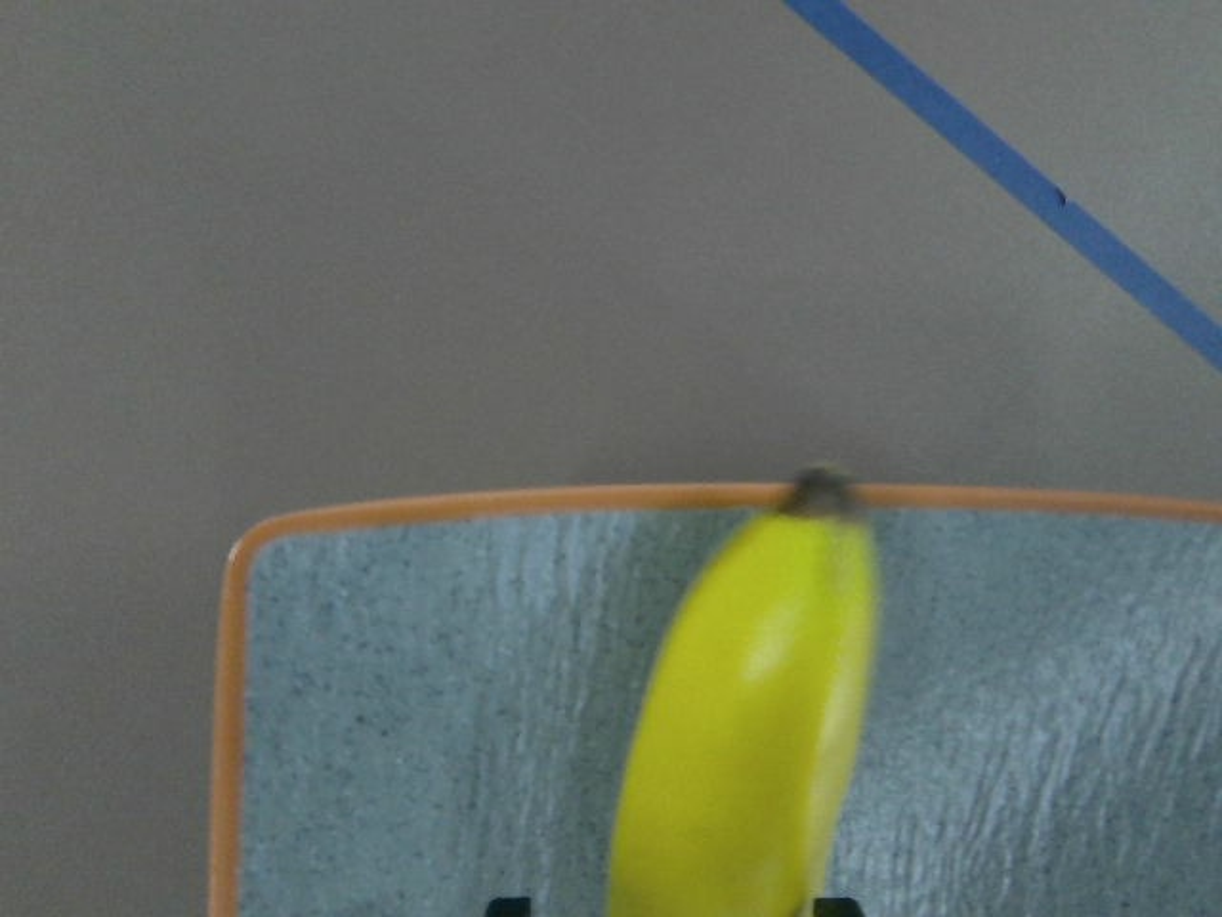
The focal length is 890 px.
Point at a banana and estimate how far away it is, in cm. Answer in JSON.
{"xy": [749, 726], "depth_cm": 13.3}
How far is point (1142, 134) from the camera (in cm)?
24.0
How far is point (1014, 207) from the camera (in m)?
0.23
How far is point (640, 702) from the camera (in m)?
0.17
